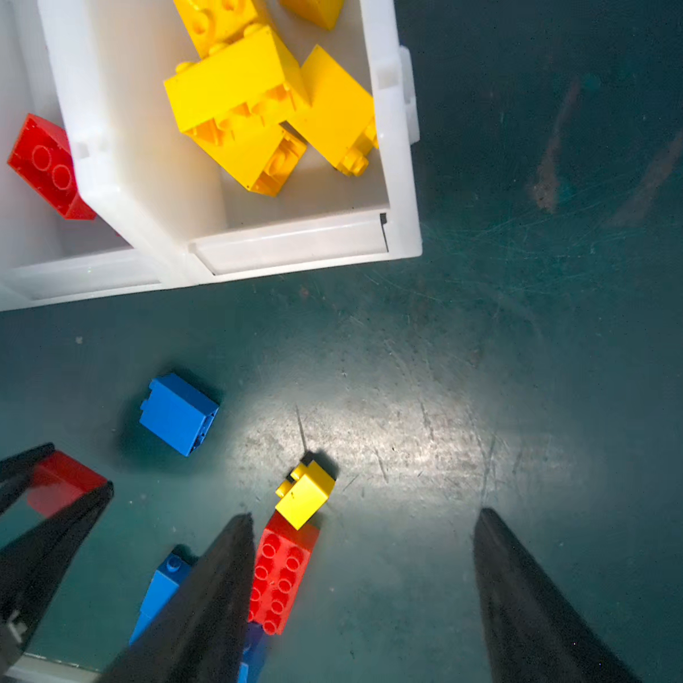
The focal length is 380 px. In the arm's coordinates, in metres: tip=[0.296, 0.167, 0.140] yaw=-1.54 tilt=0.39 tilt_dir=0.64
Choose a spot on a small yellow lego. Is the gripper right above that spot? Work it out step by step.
Small yellow lego: at (305, 494)
Spot straight below the gripper: (401, 378)
Offset right in the image ~ -0.055 m
Offset up in the image ~ -0.066 m
Image right, in the arm's axes = (cos(yaw), sin(yaw)) = (cos(-1.54), sin(-1.54)) = (0.031, -1.000)
Image up, in the arm's axes = (-sin(yaw), cos(yaw)) = (1.000, 0.031)
Move = offset right * image right + offset up * image up = -0.055 * (0.031, -1.000) + (-0.066) * (1.000, 0.031) = (-0.068, 0.053) m
Target = tip + move = (0.296, 0.167) + (-0.068, 0.053) = (0.228, 0.220) m
Distance to move = sqrt((-0.068)**2 + 0.053**2) = 0.086 m
Lined up (within 0.02 m)? 0.086 >= 0.02, so no
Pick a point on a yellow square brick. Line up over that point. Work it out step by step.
Yellow square brick: at (237, 93)
Spot straight below the gripper: (401, 378)
Offset right in the image ~ -0.057 m
Offset up in the image ~ 0.122 m
Image right, in the arm's axes = (cos(yaw), sin(yaw)) = (cos(-1.54), sin(-1.54)) = (0.031, -1.000)
Image up, in the arm's axes = (-sin(yaw), cos(yaw)) = (1.000, 0.031)
Move = offset right * image right + offset up * image up = -0.057 * (0.031, -1.000) + 0.122 * (1.000, 0.031) = (0.120, 0.061) m
Target = tip + move = (0.296, 0.167) + (0.120, 0.061) = (0.416, 0.228) m
Distance to move = sqrt(0.120**2 + 0.061**2) = 0.135 m
Lined up already (within 0.02 m)? 0.135 >= 0.02, so no
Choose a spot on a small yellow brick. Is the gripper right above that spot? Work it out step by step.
Small yellow brick: at (214, 22)
Spot straight below the gripper: (401, 378)
Offset right in the image ~ -0.078 m
Offset up in the image ~ 0.158 m
Image right, in the arm's axes = (cos(yaw), sin(yaw)) = (cos(-1.54), sin(-1.54)) = (0.031, -1.000)
Image up, in the arm's axes = (-sin(yaw), cos(yaw)) = (1.000, 0.031)
Move = offset right * image right + offset up * image up = -0.078 * (0.031, -1.000) + 0.158 * (1.000, 0.031) = (0.156, 0.083) m
Target = tip + move = (0.296, 0.167) + (0.156, 0.083) = (0.452, 0.250) m
Distance to move = sqrt(0.156**2 + 0.083**2) = 0.177 m
Lined up (within 0.02 m)? 0.177 >= 0.02, so no
